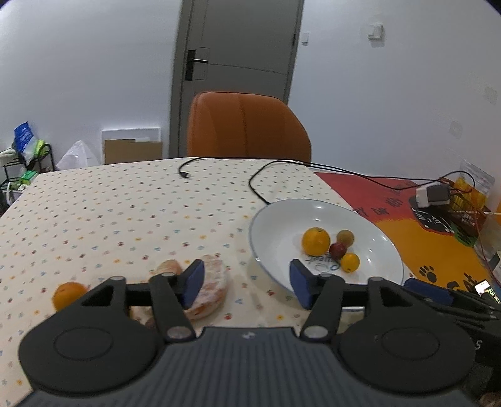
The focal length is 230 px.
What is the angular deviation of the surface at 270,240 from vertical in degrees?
49°
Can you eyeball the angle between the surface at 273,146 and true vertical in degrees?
21°
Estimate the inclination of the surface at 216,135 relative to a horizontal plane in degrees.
67°
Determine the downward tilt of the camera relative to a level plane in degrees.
30°
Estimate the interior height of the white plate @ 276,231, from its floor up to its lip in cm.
3.4 centimetres
